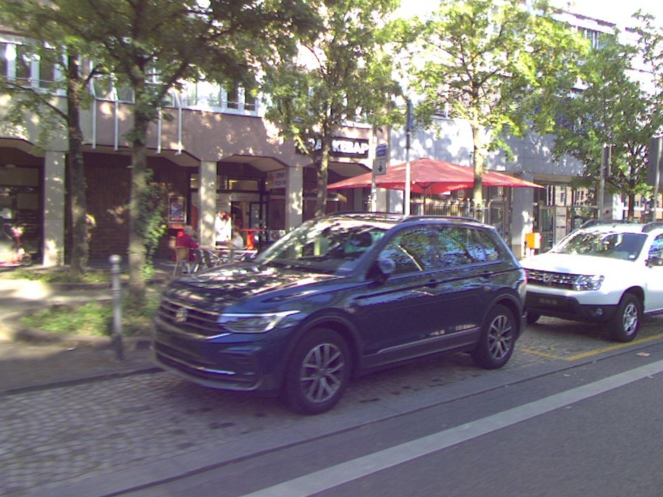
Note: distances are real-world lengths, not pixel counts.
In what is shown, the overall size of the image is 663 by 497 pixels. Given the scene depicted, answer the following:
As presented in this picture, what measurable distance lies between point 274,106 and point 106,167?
6.79 m

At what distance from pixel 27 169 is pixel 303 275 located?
22.6m

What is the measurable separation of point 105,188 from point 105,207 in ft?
2.03

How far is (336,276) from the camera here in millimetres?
5433

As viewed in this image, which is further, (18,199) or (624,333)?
(18,199)

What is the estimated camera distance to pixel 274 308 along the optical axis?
16.1ft

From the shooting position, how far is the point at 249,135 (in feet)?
68.6

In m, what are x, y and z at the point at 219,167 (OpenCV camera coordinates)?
(-4.10, -2.84, 23.01)

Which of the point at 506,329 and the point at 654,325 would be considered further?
the point at 654,325

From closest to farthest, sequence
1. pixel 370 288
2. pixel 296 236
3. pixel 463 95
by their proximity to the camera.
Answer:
pixel 370 288, pixel 296 236, pixel 463 95

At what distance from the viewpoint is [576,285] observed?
8.79 m

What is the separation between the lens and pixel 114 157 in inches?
834

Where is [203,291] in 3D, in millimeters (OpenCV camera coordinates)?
(-1064, 349, 5292)

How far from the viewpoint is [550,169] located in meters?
27.8

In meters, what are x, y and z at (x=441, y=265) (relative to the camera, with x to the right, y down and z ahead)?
(1.10, 0.16, 6.36)

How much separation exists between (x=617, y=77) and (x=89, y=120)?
17.8m

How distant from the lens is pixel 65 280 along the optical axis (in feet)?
42.7

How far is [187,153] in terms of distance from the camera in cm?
2037

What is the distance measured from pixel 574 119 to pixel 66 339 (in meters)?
22.1

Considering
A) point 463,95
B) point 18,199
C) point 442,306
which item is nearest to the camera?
point 442,306

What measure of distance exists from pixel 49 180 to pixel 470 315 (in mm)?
14989

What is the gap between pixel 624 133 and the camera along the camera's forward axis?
21.6 m

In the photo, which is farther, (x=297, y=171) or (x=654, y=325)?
(x=297, y=171)
